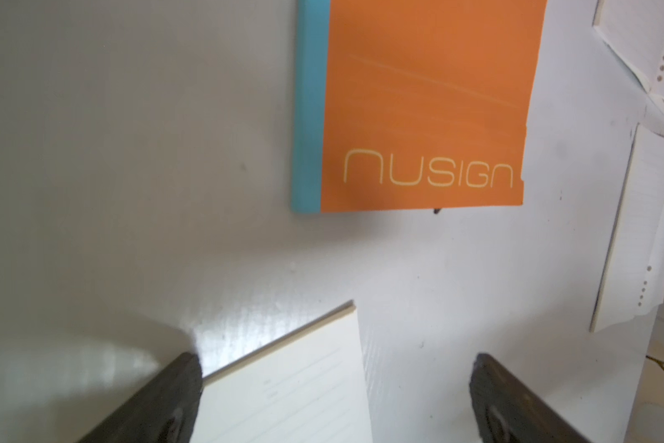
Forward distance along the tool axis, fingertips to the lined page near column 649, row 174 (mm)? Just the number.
232
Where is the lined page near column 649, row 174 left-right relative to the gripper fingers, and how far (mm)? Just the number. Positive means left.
-351
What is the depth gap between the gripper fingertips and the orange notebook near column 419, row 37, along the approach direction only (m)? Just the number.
0.077
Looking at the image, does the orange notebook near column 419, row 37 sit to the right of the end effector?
yes
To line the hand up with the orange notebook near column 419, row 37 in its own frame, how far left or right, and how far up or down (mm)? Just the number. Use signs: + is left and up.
(-36, 96)
